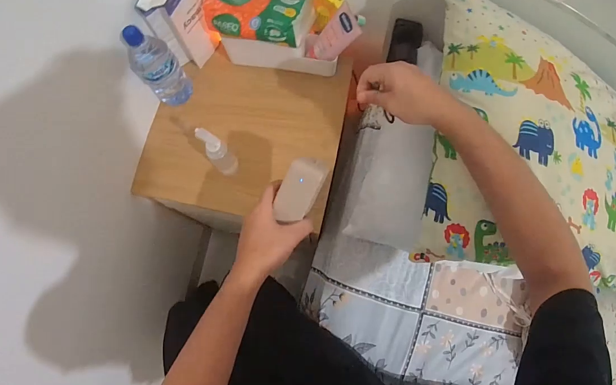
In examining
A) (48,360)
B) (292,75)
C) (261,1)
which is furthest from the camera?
(292,75)

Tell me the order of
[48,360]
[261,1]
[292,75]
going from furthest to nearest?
[292,75] > [261,1] > [48,360]

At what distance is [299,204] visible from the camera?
47.0 centimetres

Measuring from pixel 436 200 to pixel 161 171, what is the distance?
507 millimetres

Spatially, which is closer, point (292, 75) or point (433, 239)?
point (433, 239)

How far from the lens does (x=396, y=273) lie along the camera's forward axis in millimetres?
618

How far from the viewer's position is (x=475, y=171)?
38.8 cm

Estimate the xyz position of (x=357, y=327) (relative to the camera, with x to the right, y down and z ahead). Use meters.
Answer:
(0.099, 0.250, 0.619)

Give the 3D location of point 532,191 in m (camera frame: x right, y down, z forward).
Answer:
(0.258, -0.013, 0.335)

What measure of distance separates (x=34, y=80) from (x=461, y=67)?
2.005 feet

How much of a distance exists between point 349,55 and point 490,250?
1.635ft

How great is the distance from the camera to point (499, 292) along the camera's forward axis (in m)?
0.597

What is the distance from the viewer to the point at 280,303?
0.673m

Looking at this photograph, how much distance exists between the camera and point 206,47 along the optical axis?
0.690 m

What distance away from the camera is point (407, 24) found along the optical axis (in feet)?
1.903

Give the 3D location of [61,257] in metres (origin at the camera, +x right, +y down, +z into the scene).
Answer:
(-0.397, 0.094, 0.452)

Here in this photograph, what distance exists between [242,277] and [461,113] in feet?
1.112

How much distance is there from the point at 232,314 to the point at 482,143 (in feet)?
1.189

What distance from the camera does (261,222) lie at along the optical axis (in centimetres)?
46.3

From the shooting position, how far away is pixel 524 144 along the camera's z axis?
37.9cm

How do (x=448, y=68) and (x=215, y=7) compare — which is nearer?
(x=448, y=68)

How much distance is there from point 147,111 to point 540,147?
706 millimetres

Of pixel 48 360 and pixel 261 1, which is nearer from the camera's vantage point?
pixel 48 360
